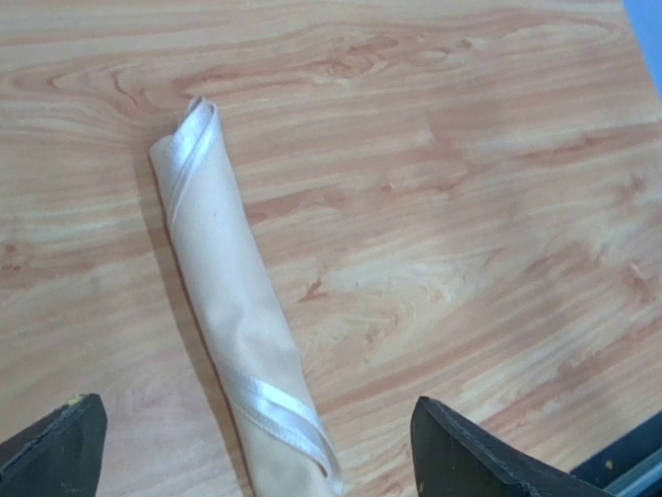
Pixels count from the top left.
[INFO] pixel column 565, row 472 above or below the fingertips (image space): below
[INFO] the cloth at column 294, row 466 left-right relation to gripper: right
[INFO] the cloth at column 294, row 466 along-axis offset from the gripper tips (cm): 9.6
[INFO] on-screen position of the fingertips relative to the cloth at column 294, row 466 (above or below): above
